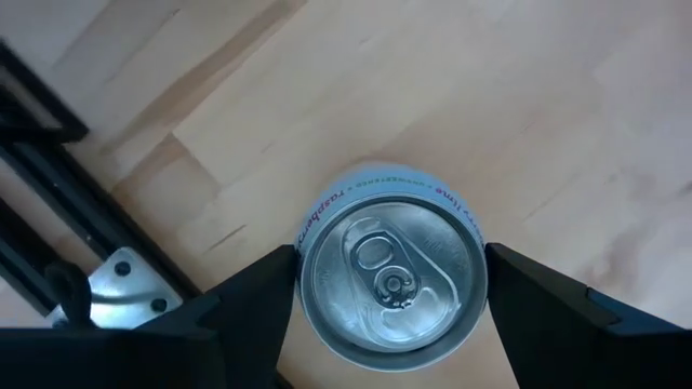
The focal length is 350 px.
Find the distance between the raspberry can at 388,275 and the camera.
10.4 cm
